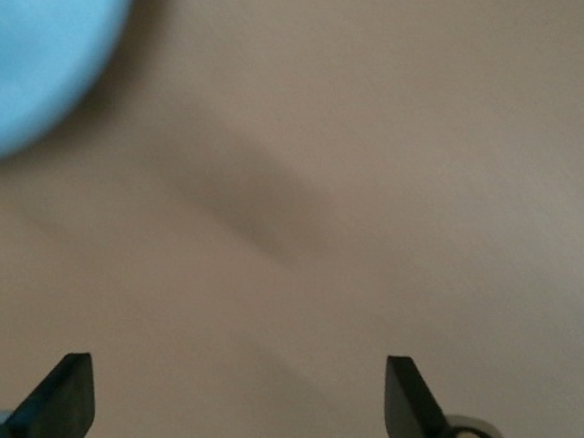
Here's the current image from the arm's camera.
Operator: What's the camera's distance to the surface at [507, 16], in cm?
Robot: 20.6
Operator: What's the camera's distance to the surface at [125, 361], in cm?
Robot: 25.3
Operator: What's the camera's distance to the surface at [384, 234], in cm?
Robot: 23.1
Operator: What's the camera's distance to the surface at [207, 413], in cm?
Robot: 25.8
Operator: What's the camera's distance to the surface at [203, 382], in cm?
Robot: 25.4
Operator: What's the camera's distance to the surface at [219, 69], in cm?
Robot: 21.6
